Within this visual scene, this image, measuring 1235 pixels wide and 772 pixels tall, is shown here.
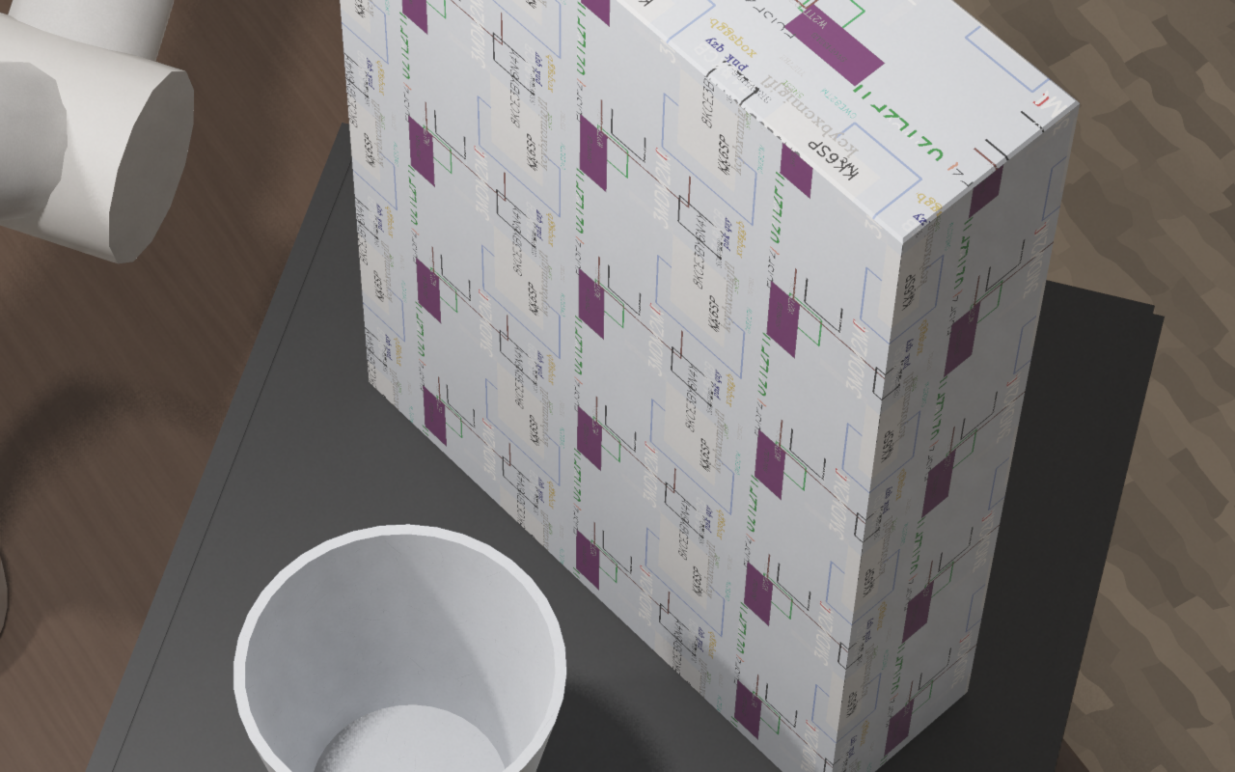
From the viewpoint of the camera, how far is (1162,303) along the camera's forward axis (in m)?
2.507

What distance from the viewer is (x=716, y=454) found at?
101.1 cm

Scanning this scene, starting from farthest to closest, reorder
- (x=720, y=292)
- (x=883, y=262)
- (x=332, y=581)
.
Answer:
(x=332, y=581), (x=720, y=292), (x=883, y=262)

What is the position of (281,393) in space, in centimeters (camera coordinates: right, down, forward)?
(-10.3, 0.2, 117.9)

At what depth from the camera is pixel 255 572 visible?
114.5 cm

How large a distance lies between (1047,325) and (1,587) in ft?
1.512

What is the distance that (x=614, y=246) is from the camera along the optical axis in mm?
982

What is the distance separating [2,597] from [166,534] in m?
0.071

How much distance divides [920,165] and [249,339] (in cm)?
70.7

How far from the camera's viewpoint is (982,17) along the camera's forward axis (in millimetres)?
2632

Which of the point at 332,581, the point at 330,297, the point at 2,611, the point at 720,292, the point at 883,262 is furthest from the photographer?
the point at 2,611

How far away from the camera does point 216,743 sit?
1114 mm

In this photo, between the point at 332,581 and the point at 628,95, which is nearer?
the point at 628,95

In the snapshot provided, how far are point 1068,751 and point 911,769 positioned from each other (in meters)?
0.349

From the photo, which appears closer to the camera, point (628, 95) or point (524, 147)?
point (628, 95)

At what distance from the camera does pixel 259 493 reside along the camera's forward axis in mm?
1160

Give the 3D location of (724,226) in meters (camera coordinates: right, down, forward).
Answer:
(0.026, -0.038, 0.926)

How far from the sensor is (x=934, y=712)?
1.116m

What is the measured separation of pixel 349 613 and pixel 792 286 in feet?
0.719

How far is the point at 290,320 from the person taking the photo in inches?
46.98

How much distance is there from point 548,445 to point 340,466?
0.093 meters

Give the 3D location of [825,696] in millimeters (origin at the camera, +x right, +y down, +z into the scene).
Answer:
(57, 85, 1053)

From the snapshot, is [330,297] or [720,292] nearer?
[720,292]
